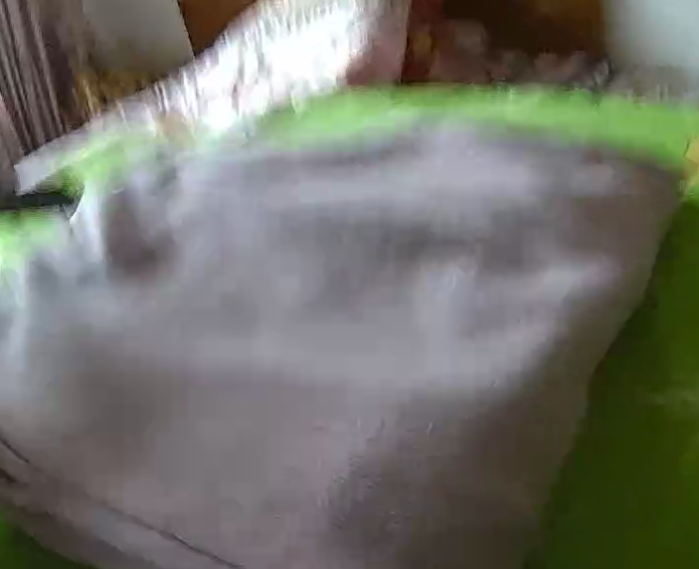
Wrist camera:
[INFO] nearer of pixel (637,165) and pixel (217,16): Pixel (637,165)
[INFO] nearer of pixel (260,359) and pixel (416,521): Pixel (416,521)
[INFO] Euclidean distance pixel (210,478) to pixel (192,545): 16 millimetres
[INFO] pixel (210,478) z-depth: 127 millimetres
